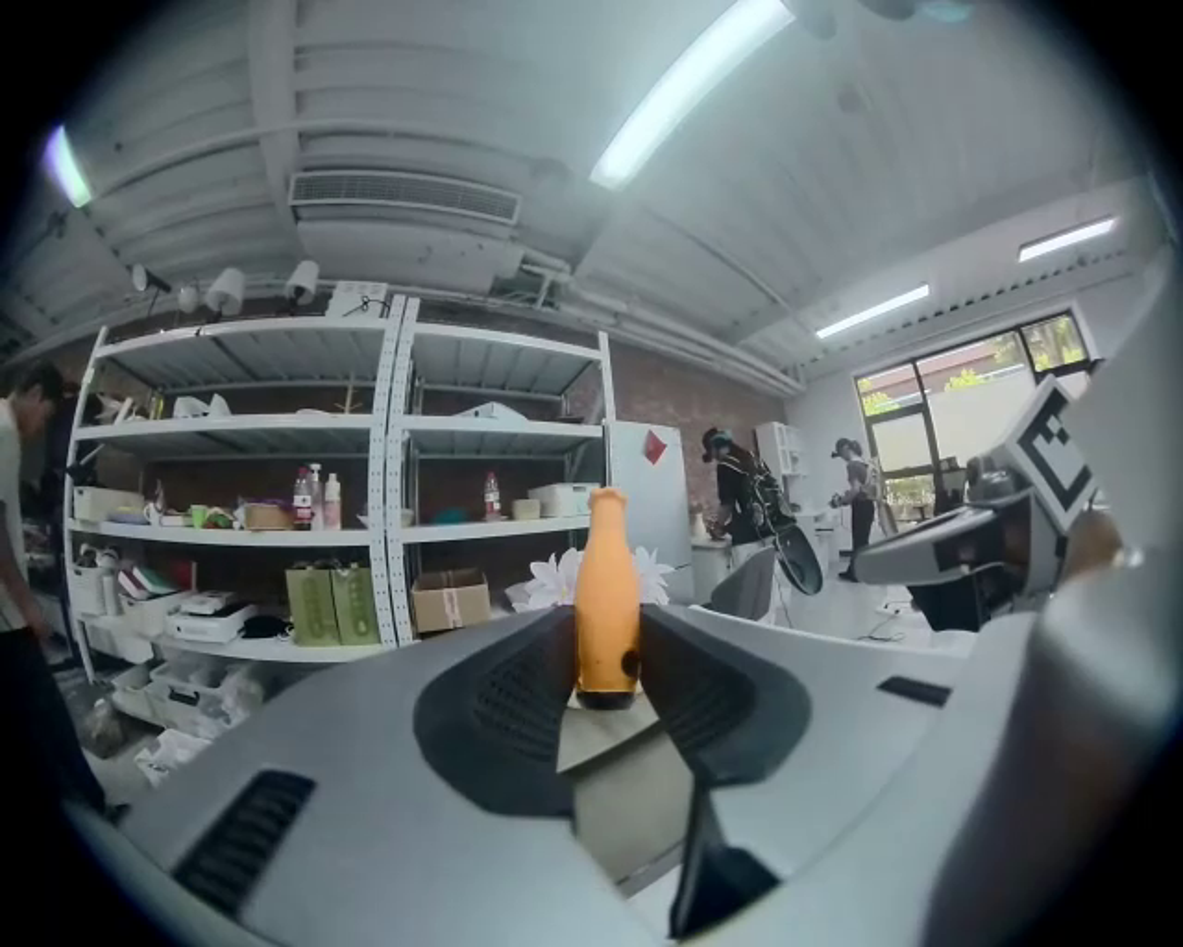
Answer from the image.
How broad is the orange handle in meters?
0.024 m
